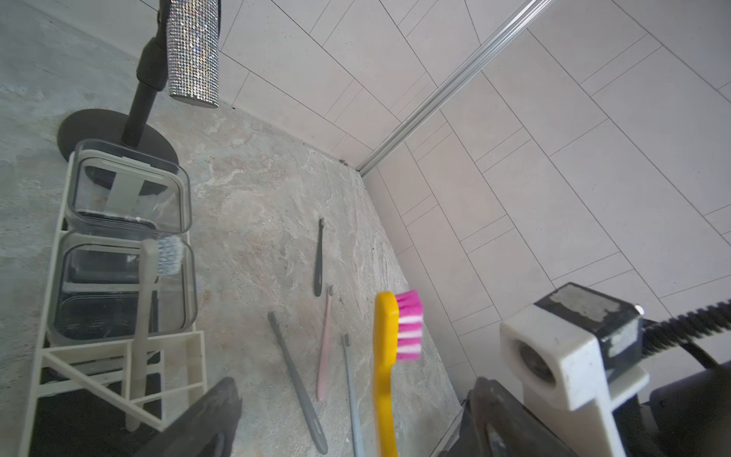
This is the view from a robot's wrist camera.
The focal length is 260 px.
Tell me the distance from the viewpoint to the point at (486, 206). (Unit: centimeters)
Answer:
66.1 centimeters
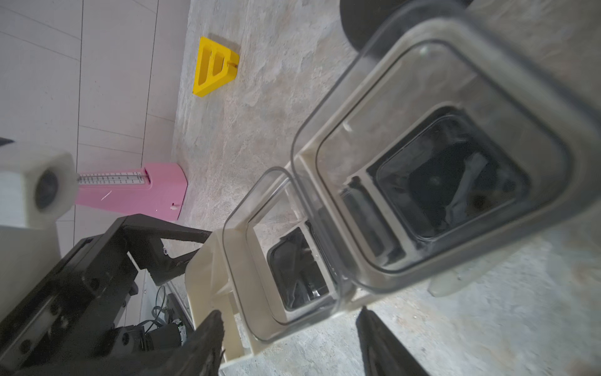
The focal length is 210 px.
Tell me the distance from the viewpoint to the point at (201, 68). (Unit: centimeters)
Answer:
40.8 centimeters
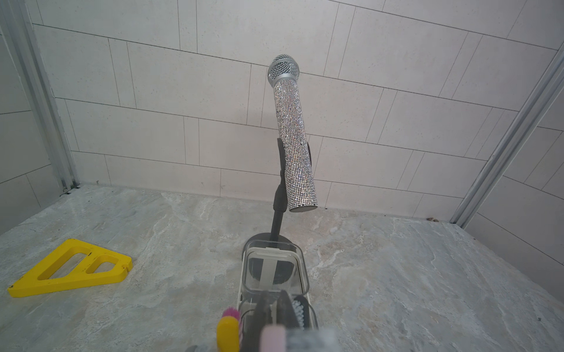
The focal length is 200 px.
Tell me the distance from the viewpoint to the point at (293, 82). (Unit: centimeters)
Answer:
28.9 centimeters
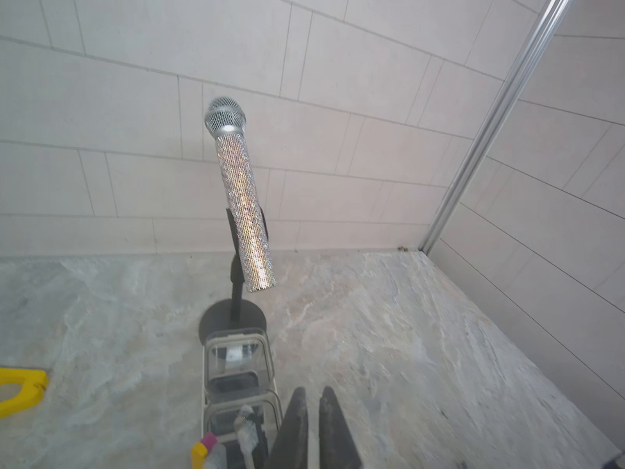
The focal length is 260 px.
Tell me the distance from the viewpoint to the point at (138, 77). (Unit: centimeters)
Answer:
41.6 centimeters
